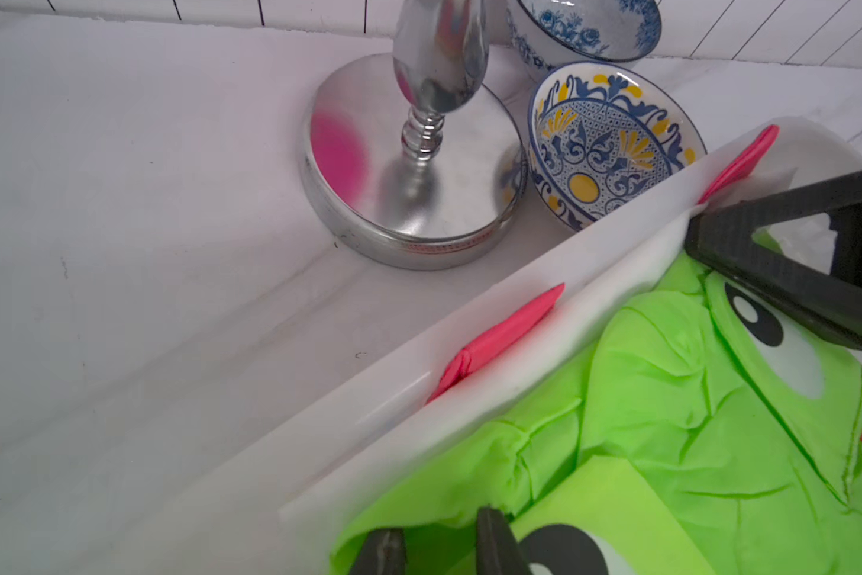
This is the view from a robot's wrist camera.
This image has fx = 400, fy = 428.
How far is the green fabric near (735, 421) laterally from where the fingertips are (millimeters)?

right 95 mm

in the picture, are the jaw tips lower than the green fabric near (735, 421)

yes

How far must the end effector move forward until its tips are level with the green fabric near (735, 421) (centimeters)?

approximately 3 cm

